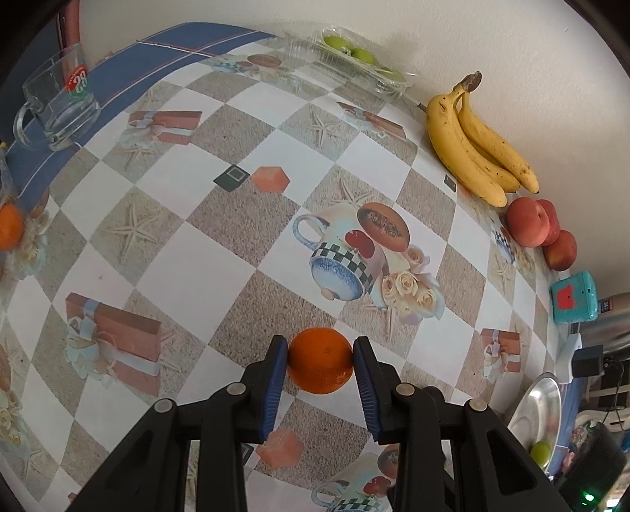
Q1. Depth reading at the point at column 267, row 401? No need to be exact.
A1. 7 centimeters

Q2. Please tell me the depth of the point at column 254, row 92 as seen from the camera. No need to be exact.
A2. 22 centimeters

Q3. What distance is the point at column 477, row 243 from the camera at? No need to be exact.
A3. 23 centimeters

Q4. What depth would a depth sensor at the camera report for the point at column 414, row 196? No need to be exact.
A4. 23 centimeters

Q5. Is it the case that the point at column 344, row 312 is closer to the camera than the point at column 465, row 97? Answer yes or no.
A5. Yes

